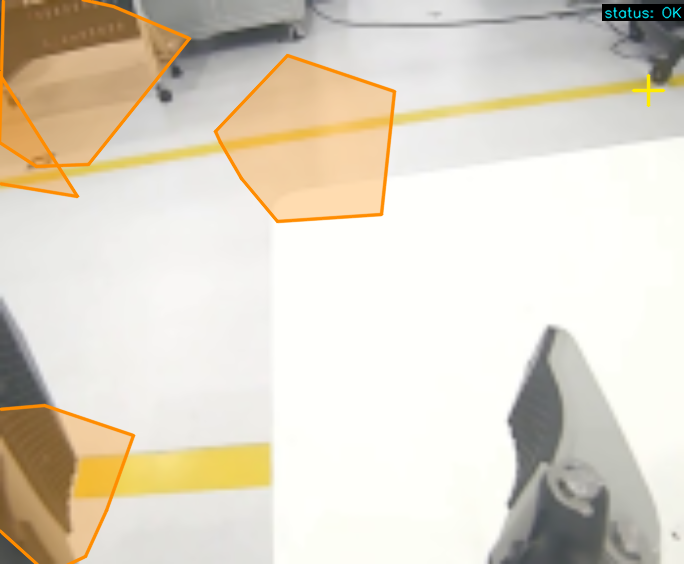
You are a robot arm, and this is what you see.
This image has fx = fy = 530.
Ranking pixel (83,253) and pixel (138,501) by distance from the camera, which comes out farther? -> pixel (83,253)
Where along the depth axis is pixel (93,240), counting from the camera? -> 184.3 cm
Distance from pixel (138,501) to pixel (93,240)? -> 110.2 cm
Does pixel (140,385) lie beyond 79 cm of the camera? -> yes
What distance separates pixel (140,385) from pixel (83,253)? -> 71.4 cm
